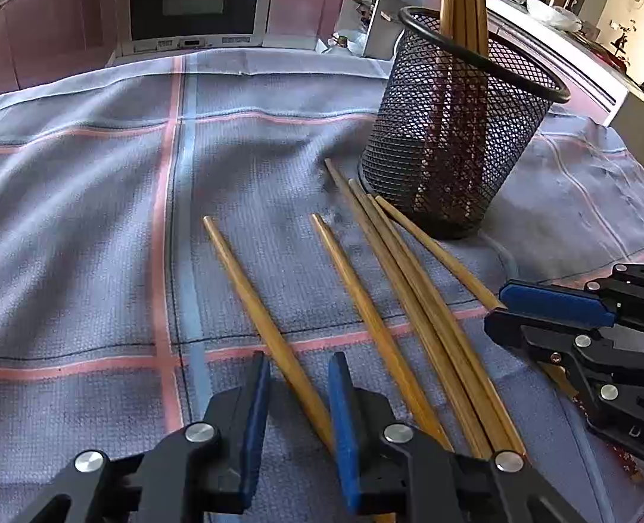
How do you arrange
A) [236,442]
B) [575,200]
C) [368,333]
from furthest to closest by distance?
[575,200], [368,333], [236,442]

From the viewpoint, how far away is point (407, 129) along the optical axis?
160mm

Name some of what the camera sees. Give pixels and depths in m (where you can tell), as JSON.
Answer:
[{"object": "grey-blue checked cloth", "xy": [27, 244], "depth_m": 0.126}, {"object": "black mesh basket", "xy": [450, 137]}]

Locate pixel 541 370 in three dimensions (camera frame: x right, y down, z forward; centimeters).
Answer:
(10.8, 5.2, 15.1)

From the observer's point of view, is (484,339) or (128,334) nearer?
(128,334)

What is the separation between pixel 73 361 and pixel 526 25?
1.04 meters

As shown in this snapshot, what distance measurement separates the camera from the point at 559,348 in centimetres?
12.4

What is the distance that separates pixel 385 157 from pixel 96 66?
1862 mm

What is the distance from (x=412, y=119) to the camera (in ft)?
0.51

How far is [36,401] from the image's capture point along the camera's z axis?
0.308ft

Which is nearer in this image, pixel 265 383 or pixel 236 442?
pixel 236 442

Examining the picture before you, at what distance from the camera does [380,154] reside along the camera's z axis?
0.18 m

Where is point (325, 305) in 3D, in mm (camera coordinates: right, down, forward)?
(2, 18, 147)

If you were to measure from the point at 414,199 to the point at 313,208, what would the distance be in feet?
0.17

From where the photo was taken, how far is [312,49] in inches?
84.04

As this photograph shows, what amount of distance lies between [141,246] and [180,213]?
0.03 m

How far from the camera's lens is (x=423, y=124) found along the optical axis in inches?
6.02

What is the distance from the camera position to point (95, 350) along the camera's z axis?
11.2cm
